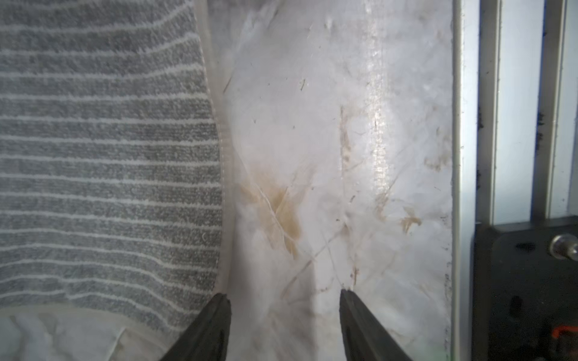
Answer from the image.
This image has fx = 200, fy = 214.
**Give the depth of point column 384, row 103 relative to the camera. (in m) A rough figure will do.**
I'd estimate 0.11m.

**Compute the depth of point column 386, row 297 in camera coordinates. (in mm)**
133mm, roughly.

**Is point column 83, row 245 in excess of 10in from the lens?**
Nope

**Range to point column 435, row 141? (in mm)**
115mm.

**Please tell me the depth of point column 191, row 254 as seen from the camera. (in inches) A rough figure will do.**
It's 5in away.

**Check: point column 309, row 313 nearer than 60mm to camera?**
Nope

